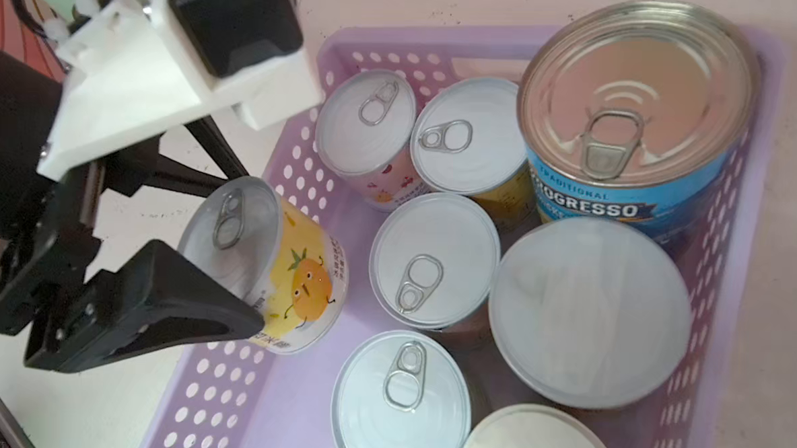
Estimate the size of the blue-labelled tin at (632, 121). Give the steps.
Actual span ≈ 9.1 cm
Edges: (615, 220), (655, 1)
Apparent span = √((655 − 615)² + (220 − 1)²) = 223 px
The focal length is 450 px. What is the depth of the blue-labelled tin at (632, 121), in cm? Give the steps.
Depth = focal length × actual span / apparent span = 450 × 9.1 / 223 = 18.4 cm
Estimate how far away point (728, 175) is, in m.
0.208
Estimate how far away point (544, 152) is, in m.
0.199
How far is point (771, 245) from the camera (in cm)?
24.4
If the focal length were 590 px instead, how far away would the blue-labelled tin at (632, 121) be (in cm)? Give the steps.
Depth = focal length × actual span / apparent span = 590 × 9.1 / 223 = 24.1 cm
